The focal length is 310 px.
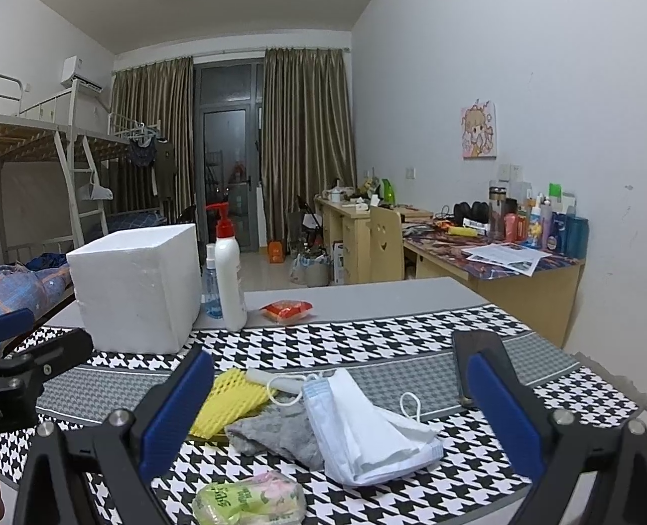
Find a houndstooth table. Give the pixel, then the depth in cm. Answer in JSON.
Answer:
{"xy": [390, 333], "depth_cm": 45.2}

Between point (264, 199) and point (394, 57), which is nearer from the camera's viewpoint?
point (394, 57)

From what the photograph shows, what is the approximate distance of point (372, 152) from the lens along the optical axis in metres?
3.15

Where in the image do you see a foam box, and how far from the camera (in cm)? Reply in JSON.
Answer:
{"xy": [139, 293], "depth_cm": 36.3}

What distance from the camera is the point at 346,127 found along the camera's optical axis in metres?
3.74

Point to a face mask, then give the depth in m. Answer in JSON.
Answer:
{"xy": [370, 428], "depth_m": 0.220}

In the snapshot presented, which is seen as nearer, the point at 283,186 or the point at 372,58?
the point at 372,58

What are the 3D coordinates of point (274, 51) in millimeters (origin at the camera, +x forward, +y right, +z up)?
(3325, -685, 2767)

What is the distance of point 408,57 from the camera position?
2.01 metres

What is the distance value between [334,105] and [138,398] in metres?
4.04

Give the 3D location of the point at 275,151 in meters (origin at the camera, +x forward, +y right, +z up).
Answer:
(3.695, -0.620, 1.408)

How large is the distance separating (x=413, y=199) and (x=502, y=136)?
1098 millimetres

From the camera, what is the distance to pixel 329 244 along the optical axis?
293.0 centimetres

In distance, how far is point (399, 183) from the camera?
2.53 m

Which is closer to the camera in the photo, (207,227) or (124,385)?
(124,385)

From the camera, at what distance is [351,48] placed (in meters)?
3.47

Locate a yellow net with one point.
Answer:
(232, 401)

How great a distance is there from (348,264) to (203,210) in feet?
8.35

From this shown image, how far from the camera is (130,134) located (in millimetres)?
2488

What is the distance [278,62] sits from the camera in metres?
3.38

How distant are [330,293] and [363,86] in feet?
11.13
